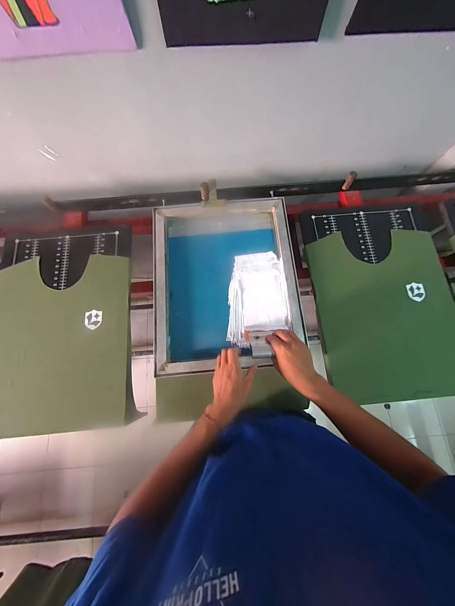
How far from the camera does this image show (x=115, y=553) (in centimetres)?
26.0

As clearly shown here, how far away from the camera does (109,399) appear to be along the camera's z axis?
63.6 centimetres

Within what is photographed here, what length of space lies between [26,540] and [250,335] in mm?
1686

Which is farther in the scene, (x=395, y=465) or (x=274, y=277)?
(x=274, y=277)

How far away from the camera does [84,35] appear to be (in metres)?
0.389

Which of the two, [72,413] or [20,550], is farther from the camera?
[20,550]

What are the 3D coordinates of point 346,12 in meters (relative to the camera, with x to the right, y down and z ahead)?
(0.225, -0.551, 0.396)

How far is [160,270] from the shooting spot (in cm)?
61.5

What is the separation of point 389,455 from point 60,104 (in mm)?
1026

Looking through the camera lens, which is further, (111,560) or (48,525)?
(48,525)

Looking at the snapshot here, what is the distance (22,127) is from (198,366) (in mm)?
765

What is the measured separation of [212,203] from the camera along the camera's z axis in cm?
65.4

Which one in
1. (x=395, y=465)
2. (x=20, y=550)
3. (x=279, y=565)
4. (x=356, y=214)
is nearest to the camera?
(x=279, y=565)

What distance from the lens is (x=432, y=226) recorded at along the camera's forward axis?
2.225 feet

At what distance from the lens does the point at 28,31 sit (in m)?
0.377

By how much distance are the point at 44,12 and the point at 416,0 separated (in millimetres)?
650

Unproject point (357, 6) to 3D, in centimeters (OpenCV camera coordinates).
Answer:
(23.9, -54.6, 38.5)

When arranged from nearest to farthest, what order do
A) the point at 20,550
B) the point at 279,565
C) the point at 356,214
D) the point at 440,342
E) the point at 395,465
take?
1. the point at 279,565
2. the point at 395,465
3. the point at 440,342
4. the point at 356,214
5. the point at 20,550

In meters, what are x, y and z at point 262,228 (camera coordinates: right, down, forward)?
(0.112, -0.237, 0.665)

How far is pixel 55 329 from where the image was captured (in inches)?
23.87

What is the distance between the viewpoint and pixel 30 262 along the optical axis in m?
0.640

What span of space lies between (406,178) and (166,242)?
32.03 inches

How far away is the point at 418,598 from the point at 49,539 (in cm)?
171.3
